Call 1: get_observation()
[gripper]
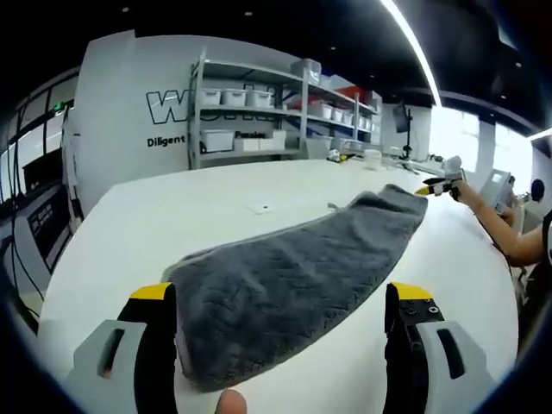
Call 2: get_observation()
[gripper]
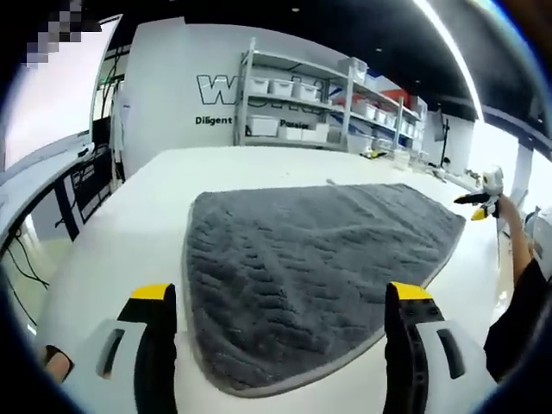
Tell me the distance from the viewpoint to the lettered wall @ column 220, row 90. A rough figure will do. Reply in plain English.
2.1 m from the camera.
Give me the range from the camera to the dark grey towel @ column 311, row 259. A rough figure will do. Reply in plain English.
The camera is 0.2 m from the dark grey towel @ column 311, row 259.
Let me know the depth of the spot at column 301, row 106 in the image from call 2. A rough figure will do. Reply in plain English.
The camera is 2.7 m from the spot at column 301, row 106 in the image from call 2.
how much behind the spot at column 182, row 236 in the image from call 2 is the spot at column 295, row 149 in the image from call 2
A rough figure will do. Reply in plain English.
About 0.8 m.
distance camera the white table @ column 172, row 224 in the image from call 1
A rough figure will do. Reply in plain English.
Around 0.3 m.
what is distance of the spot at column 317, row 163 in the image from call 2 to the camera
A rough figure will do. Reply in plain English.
0.7 m.
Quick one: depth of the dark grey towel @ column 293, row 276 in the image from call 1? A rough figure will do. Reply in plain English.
0.2 m or so.
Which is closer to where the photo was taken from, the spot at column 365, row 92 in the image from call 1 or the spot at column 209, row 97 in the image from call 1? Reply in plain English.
The spot at column 209, row 97 in the image from call 1 is in front.
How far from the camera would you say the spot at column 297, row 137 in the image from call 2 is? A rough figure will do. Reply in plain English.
I'd say 2.4 m.
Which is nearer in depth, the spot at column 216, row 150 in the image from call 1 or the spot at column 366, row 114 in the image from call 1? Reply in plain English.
That would be the spot at column 216, row 150 in the image from call 1.
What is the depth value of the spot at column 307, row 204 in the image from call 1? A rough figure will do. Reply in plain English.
Close to 0.4 m.
